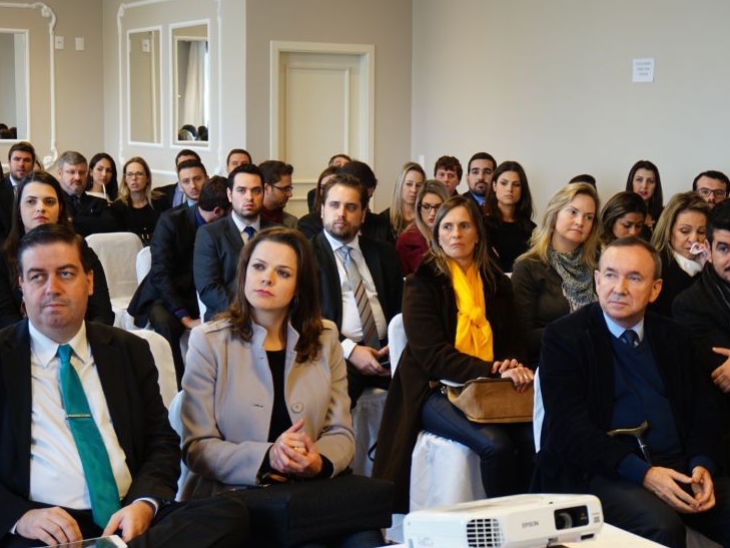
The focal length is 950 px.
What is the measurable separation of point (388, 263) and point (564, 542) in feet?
8.88

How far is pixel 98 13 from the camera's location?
39.6ft

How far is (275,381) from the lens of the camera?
2.68 metres

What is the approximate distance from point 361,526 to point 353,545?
52 millimetres

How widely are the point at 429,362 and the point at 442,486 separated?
437 mm

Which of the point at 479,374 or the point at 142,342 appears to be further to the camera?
the point at 479,374

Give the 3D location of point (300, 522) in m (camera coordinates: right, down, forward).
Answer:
(-0.15, 0.59, 2.29)

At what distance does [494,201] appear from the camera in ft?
19.7

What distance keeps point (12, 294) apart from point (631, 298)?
239cm

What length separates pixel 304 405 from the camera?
2674 millimetres

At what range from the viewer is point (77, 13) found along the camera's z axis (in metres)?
11.9

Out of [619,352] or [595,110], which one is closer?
[619,352]

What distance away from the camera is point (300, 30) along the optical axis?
8988 mm

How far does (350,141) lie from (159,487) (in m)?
7.27

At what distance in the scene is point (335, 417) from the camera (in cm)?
274

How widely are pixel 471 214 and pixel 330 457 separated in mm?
1351

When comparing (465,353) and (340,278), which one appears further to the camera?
(340,278)

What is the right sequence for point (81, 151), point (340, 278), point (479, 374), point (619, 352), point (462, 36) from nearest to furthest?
point (619, 352) < point (479, 374) < point (340, 278) < point (462, 36) < point (81, 151)

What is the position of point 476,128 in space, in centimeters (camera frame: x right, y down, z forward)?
(98, -128, 837)

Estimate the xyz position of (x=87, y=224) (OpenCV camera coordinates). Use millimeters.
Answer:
(-1897, -336, 6650)

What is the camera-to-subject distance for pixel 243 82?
29.1ft

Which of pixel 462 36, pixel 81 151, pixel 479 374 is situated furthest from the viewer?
pixel 81 151

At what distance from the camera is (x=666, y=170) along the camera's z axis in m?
6.49
